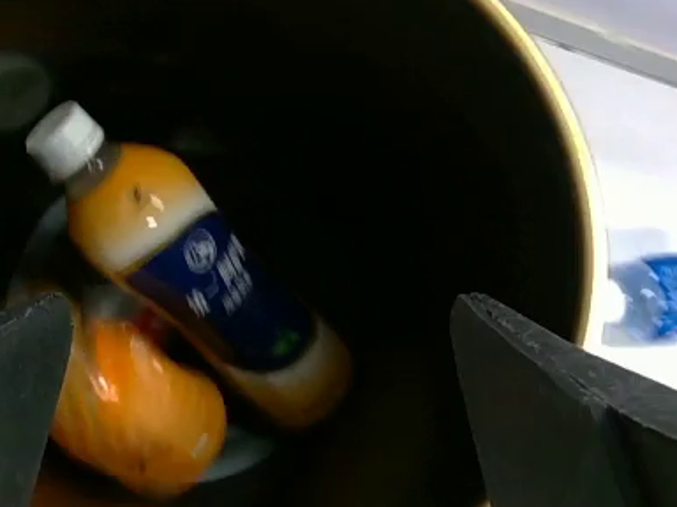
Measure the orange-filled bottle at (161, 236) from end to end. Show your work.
Physical size ≈ 18.4 cm
Edges: (43, 118), (332, 407)
Size in pixels = sqrt((332 - 43)^2 + (407 - 118)^2) = 409 px
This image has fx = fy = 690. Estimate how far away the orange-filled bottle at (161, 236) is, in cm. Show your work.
Distance = focal length * physical size / size in pixels = 690 * 18.4 / 409 = 31.0 cm
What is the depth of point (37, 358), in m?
0.132
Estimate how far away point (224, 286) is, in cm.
30.8
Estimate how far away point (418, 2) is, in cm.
24.0
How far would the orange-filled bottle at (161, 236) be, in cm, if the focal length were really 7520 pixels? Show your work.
Distance = focal length * physical size / size in pixels = 7520 * 18.4 / 409 = 338.3 cm
